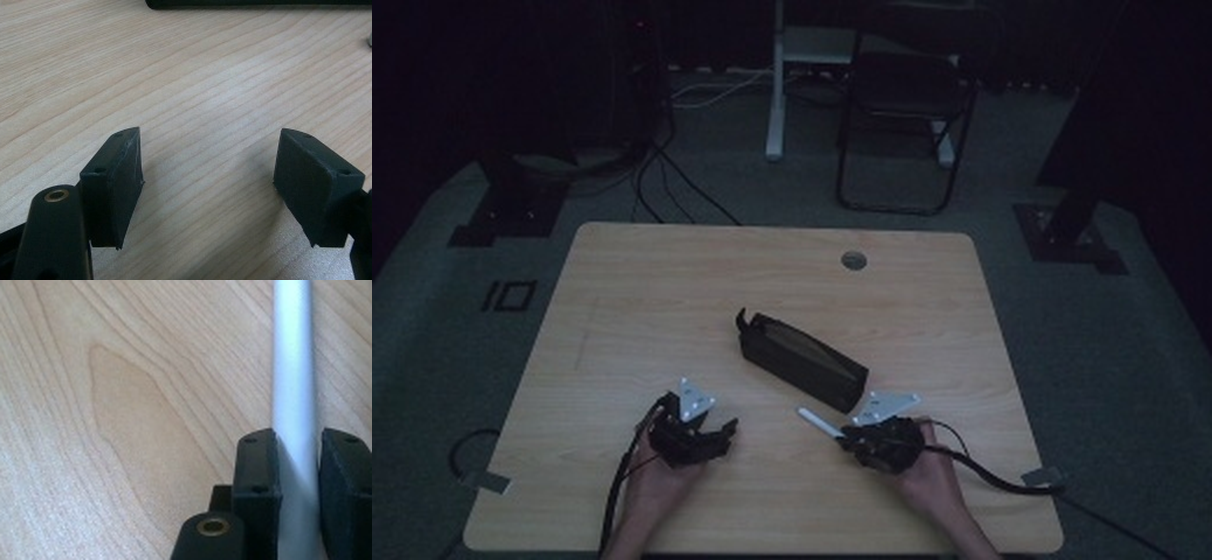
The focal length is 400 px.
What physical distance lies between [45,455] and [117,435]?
22 millimetres

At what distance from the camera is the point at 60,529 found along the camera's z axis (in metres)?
0.115

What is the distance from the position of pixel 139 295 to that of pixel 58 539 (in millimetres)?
86

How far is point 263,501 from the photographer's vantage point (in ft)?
0.235

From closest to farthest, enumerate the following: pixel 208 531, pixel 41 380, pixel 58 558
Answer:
1. pixel 208 531
2. pixel 58 558
3. pixel 41 380

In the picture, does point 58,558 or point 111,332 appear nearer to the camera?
point 58,558

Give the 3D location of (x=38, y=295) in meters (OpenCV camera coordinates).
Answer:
(-0.051, -0.044, 0.157)

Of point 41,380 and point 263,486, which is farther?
point 41,380

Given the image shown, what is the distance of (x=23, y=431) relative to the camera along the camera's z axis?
0.132 meters

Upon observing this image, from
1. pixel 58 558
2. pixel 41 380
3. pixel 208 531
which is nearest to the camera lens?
pixel 208 531

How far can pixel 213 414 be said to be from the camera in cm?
12.3

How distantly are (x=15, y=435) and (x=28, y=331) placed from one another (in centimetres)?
3.9

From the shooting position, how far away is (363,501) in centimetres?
6.7

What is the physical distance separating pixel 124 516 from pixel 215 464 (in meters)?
0.029

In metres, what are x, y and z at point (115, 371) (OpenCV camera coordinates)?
(-0.022, -0.015, 0.136)

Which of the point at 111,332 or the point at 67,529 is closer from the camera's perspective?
the point at 67,529

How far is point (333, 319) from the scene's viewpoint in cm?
13.2

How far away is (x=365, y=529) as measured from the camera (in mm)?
68

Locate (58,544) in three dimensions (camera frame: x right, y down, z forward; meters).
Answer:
(-0.034, 0.034, 0.114)

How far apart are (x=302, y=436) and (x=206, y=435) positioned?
0.114ft

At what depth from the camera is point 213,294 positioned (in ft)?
0.477

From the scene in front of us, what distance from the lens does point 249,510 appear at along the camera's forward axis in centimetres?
7.3

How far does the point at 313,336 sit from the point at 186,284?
0.167 ft
